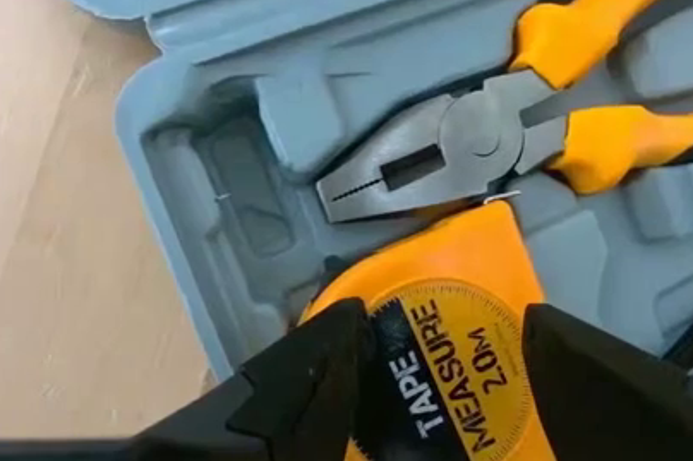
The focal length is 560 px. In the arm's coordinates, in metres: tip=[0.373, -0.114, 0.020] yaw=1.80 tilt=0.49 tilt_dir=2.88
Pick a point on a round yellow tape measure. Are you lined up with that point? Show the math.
Round yellow tape measure: pixel (439, 371)
Where the gripper would land: (452, 326)
Gap right in the picture ≈ -0.005 m
Gap up in the picture ≈ -0.008 m
Picture right, in the arm's axes = (cos(yaw), sin(yaw)) = (cos(1.80), sin(1.80)) = (-0.227, 0.974)
Picture up, in the arm's axes = (-sin(yaw), cos(yaw)) = (-0.974, -0.227)
Move = gap right * picture right + gap up * picture up = -0.005 * (-0.227, 0.974) + (-0.008) * (-0.974, -0.227) = (0.009, -0.003) m
New position = tip + move = (0.373, -0.114) + (0.009, -0.003) = (0.382, -0.117) m
Length of the move = sqrt(0.009^2 + (-0.003)^2) = 0.009 m
Lined up (within 0.02 m)? 0.009 < 0.02, so yes
